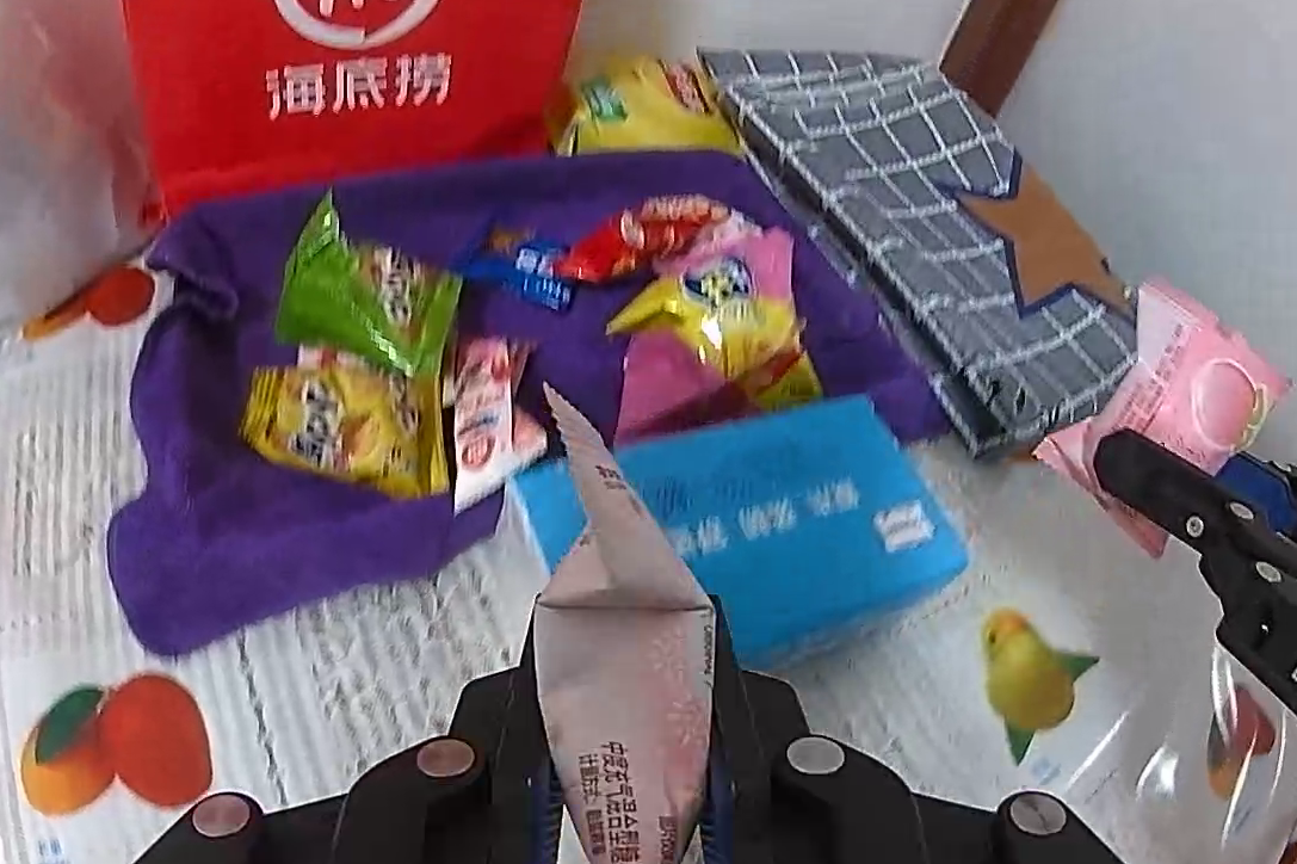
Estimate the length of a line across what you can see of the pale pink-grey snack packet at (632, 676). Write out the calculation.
Actual size ≈ 2.1 cm
Endpoints: (537, 673), (711, 680)
Size in pixels = sqrt((711 - 537)^2 + (680 - 673)^2) = 174 px
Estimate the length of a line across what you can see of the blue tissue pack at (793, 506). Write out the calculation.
Actual size ≈ 8.6 cm
Endpoints: (741, 421), (865, 624)
Size in pixels = sqrt((865 - 741)^2 + (624 - 421)^2) = 238 px
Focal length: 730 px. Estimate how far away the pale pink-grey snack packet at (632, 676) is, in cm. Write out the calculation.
Depth = focal length * actual size / size in pixels = 730 * 2.1 / 174 = 8.8 cm
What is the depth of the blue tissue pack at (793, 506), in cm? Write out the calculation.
Depth = focal length * actual size / size in pixels = 730 * 8.6 / 238 = 26.4 cm
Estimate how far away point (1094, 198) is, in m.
0.566
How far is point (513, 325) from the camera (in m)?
0.355
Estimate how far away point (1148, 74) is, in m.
0.467
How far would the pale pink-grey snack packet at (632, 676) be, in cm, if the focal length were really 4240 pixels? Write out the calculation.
Depth = focal length * actual size / size in pixels = 4240 * 2.1 / 174 = 51.2 cm
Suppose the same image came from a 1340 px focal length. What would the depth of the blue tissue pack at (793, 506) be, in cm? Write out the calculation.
Depth = focal length * actual size / size in pixels = 1340 * 8.6 / 238 = 48.4 cm
